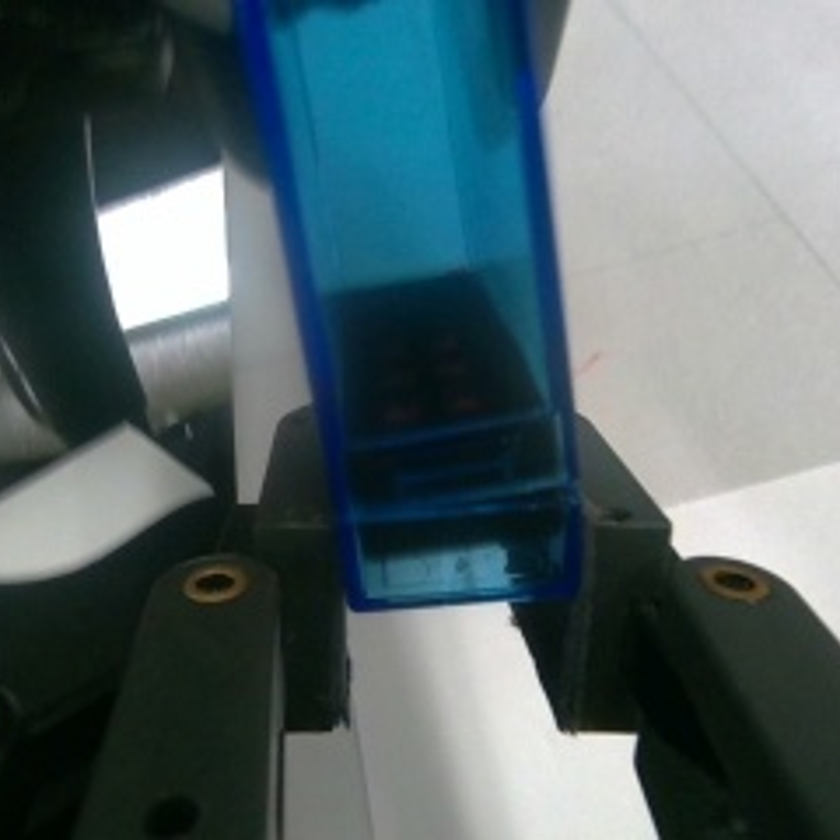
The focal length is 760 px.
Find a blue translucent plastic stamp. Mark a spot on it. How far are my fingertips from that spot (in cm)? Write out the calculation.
Where the fingertips would meet: pixel (419, 463), depth ≈ 11.2 cm
Blue translucent plastic stamp: pixel (477, 397), depth ≈ 7.8 cm
Ahead = object depth − fingertip depth = 7.8 − 11.2 = -3.4 cm
Right of the fingertips ≈ 0.3 cm
Down from the fingertips ≈ -0.9 cm
Total distance = √(ahead² + right² + down²) = √((-3.4)² + 0.3² + (-0.9)²) = 3.5 cm
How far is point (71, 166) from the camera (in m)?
0.354
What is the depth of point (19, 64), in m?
0.286
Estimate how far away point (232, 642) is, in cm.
6.3
